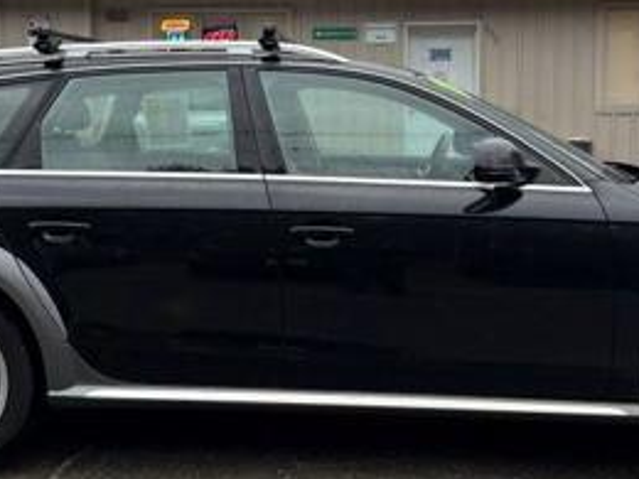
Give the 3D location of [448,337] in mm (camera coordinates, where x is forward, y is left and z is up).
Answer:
(4222, -461, -349)

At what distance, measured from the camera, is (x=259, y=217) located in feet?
13.9

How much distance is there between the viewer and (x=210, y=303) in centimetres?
427

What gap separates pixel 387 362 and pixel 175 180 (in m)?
1.02

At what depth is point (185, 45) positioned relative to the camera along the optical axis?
4.58 meters

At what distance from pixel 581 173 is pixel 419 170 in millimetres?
588

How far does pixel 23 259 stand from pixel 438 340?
1543 millimetres

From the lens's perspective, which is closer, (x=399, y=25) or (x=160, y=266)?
(x=160, y=266)

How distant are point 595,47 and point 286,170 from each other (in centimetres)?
1177

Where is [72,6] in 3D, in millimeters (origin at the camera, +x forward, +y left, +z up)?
(15559, 3335, 3153)

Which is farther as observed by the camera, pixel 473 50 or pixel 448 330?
pixel 473 50

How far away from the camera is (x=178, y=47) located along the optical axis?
453 centimetres

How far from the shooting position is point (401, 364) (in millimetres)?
4256

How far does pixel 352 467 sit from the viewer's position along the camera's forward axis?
4.57 metres

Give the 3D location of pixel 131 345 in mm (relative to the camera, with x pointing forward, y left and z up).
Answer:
(4323, 693, -386)

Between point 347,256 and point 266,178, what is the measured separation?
0.42 metres

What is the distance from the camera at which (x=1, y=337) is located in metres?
4.32

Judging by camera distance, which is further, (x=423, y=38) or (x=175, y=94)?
(x=423, y=38)

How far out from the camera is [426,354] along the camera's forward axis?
4.24 metres

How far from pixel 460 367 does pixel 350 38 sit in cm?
1169

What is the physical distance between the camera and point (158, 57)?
4.51 metres
